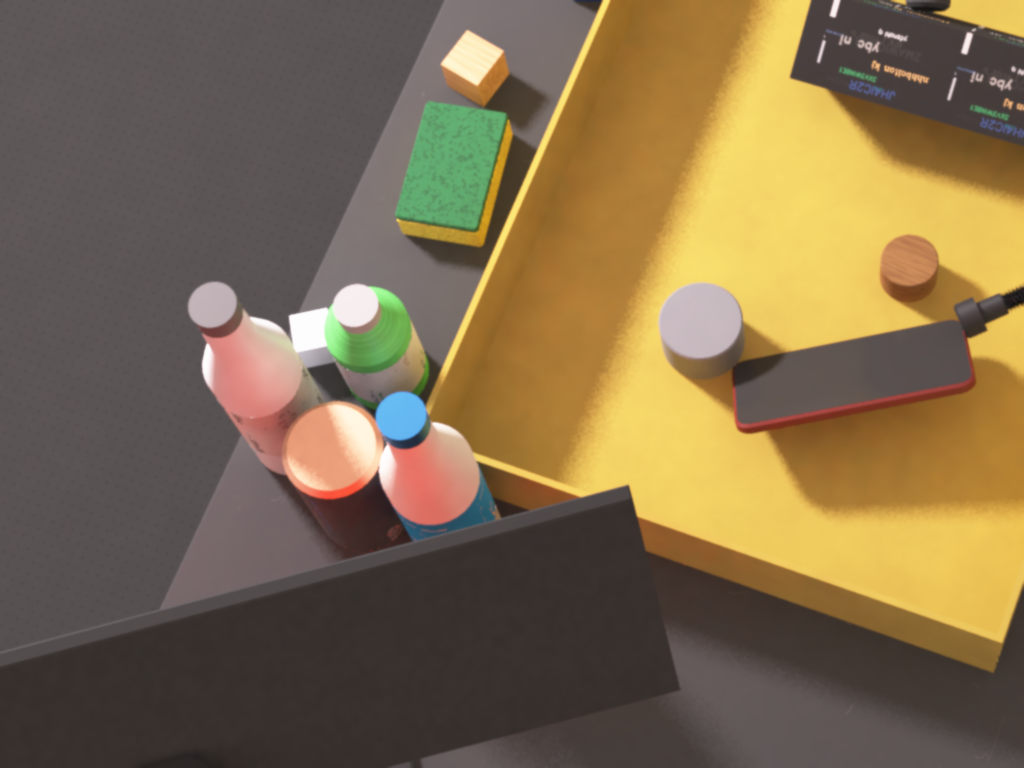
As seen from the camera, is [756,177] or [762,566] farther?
[756,177]

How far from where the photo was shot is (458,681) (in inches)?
47.63

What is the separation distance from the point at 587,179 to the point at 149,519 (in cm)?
101.8

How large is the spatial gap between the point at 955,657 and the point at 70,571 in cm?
127.3

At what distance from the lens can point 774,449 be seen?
152.6 cm

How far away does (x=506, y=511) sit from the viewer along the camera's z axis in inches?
60.55

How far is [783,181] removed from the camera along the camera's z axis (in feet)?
5.24

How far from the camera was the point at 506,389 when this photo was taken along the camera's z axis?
156.7cm

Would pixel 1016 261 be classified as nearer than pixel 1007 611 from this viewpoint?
No

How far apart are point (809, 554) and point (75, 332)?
1296 mm

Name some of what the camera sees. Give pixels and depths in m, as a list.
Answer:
- cylinder [909, 268]: 1.531 m
- can [342, 474]: 1.432 m

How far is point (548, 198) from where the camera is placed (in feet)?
5.25

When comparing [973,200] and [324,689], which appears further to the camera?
[973,200]

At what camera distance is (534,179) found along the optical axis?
1.55m

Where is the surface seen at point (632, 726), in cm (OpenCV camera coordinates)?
(7.9, 22.4, 147.3)

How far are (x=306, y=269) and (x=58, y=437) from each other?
33.6 cm

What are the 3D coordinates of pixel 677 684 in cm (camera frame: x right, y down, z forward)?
(9.7, 17.6, 132.4)

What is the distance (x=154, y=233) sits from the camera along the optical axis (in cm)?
261.0
